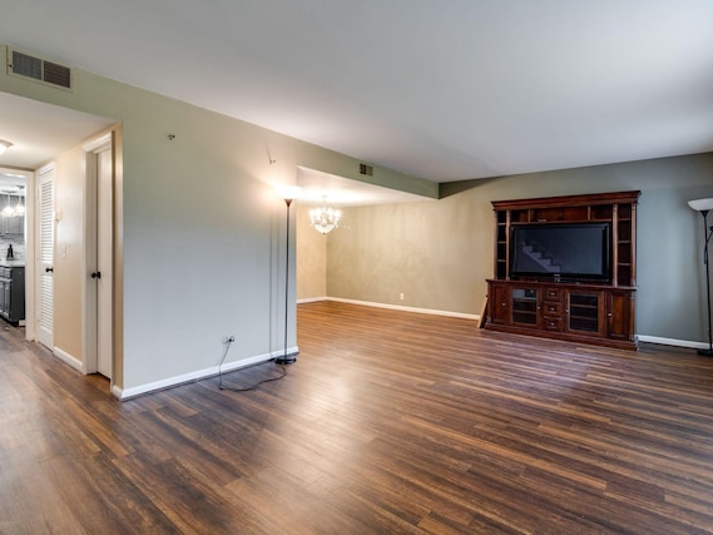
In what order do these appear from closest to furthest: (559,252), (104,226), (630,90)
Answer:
(630,90), (104,226), (559,252)

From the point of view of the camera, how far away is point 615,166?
5704 millimetres

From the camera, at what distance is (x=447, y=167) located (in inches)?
242

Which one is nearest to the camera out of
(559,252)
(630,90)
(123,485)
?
(123,485)

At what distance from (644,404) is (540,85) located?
9.05ft

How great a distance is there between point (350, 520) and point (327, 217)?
6.81 metres

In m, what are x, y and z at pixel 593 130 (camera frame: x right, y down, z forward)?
(2.60, -1.49, 4.23)

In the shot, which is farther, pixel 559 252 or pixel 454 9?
pixel 559 252

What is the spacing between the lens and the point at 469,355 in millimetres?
4740

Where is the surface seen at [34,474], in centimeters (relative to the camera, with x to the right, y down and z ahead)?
(-178, 114, 221)

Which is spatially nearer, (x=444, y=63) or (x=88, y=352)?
(x=444, y=63)

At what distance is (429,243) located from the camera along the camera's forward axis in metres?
7.78

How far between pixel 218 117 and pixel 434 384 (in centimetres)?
328

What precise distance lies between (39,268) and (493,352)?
18.9ft

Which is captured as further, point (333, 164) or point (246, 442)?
point (333, 164)

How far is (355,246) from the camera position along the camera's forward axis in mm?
9129

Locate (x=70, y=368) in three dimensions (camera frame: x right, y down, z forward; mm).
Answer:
(-2906, 1036, 4069)

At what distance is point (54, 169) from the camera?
4.49m

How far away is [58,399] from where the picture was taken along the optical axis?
3280 millimetres

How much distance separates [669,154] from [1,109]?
7.16 metres

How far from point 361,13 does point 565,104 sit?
2.27 meters

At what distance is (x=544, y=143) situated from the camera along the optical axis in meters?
4.73

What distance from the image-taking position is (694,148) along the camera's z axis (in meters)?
4.85
